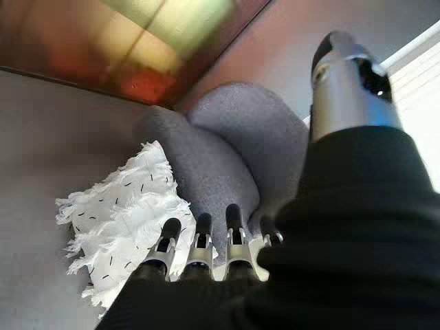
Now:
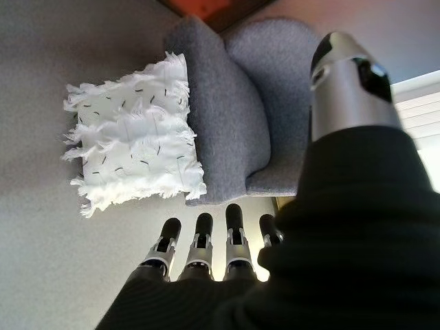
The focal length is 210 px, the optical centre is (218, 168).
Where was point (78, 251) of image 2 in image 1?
out of view
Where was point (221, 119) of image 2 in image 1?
[206, 180]
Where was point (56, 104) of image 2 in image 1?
[49, 222]
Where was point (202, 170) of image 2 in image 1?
hidden
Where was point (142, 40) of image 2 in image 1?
[112, 134]
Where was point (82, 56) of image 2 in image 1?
[63, 168]
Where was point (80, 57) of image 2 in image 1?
[62, 170]
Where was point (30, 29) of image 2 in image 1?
[10, 163]
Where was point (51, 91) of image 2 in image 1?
[42, 212]
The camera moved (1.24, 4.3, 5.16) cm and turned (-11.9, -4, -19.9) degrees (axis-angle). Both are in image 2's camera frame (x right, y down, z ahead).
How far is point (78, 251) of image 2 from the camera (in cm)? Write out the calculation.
Same point in image 1: out of view, so can't triangulate
Depth by eye ≈ 60.7 cm
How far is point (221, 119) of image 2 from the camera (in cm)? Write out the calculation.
Same point in image 1: (206, 180)
Lens distortion: small
Corrected for the turn = (206, 180) rotated by (11.9, 4, 19.9) degrees = (225, 135)
Disparity in y = 135 - 119 = 16 px
Pixels from centre = 135 - 168 = -33 px
Depth = (focal length * move down - pixels from centre * move ahead) / disparity = (210 * 4.3 - (-33) * 5.16) / 16 = (903 - (-170.28)) / 16 = 1073.28 / 16 = 67.1 cm
